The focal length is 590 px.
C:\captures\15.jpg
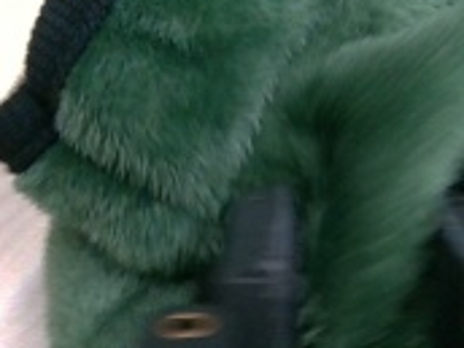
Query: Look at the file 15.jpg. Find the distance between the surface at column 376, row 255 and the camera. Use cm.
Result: 8.8 centimetres
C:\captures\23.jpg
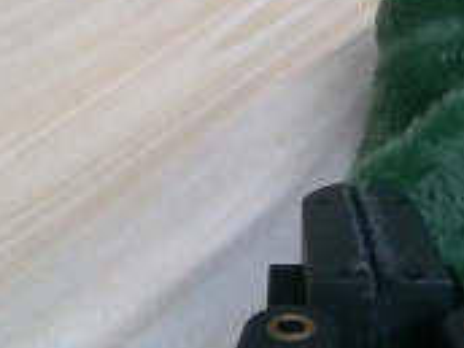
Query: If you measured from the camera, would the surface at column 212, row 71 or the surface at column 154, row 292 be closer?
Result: The surface at column 154, row 292
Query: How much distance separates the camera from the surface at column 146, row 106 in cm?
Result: 18.1 centimetres
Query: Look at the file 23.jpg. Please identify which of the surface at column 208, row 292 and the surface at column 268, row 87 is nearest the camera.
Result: The surface at column 208, row 292
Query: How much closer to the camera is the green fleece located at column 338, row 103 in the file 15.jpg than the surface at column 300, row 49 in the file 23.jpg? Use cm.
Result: 9.7 centimetres
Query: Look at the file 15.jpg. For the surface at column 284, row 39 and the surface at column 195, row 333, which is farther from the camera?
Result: The surface at column 284, row 39
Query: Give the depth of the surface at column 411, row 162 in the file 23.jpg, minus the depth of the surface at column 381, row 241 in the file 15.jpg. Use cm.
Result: 3.2 centimetres
